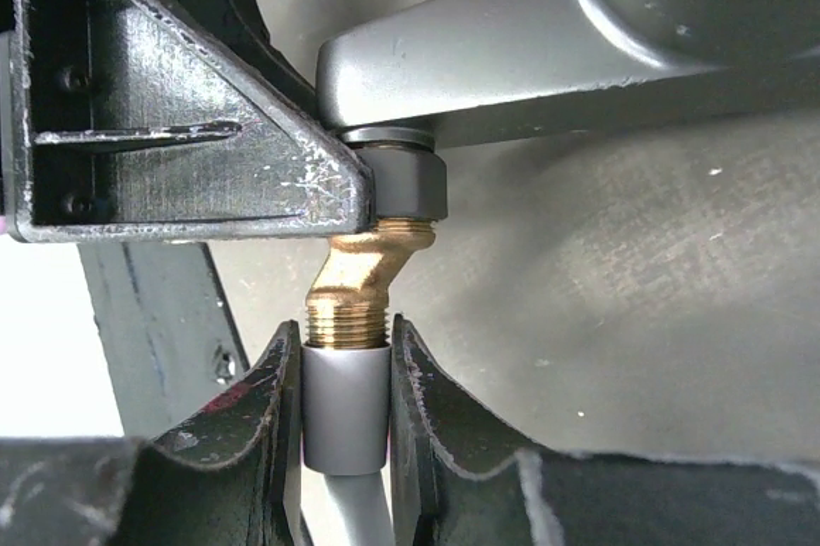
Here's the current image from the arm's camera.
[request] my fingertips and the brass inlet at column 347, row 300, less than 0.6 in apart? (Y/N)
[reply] N
